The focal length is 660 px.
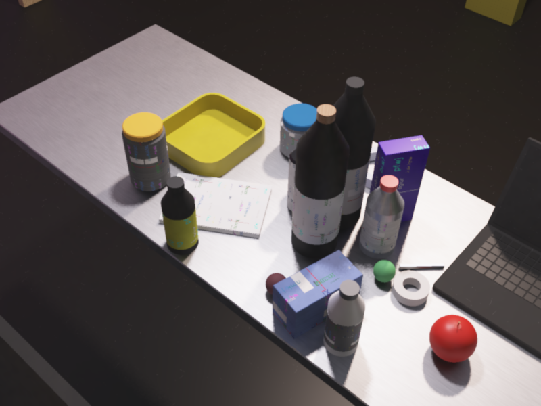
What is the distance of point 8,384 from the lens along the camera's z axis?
117.9cm

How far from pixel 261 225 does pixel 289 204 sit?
75 mm

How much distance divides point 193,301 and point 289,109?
1.001 meters

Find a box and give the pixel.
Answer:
(402,166)

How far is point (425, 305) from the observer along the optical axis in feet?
3.785

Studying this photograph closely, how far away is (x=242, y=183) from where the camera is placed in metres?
1.345

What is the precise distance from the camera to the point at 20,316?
2.134 meters

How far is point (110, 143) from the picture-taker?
144.1 cm

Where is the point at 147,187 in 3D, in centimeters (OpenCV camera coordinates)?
(-24.6, -3.2, 132.4)

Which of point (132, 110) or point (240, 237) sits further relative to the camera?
point (132, 110)

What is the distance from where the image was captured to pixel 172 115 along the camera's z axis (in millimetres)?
1441

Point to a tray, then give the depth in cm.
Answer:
(213, 134), 146.3 cm

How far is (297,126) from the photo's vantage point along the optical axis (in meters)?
1.347

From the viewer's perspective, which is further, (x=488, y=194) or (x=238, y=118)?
(x=488, y=194)

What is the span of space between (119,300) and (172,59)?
0.892 m

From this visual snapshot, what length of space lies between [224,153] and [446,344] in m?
0.631

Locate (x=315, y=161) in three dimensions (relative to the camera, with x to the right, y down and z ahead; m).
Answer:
(0.072, -0.067, 1.057)

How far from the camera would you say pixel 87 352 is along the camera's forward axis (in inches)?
80.45

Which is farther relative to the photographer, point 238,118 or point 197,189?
point 238,118
